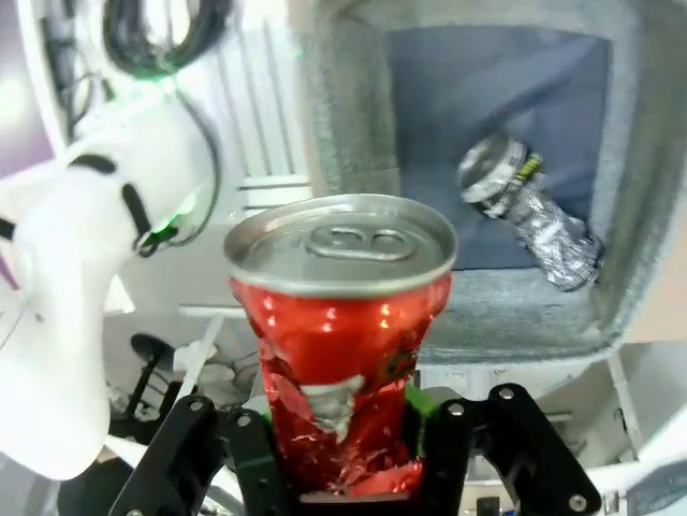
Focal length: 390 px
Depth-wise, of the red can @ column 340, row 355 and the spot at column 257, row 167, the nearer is the red can @ column 340, row 355.
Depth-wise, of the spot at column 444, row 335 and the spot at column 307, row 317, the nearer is the spot at column 307, row 317.
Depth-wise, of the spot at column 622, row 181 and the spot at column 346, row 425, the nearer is the spot at column 346, row 425.
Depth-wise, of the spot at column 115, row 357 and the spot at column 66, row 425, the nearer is the spot at column 66, row 425.
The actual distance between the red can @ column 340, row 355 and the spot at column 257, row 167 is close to 41.7 cm.
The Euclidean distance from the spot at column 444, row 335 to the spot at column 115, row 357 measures 264.6 cm.
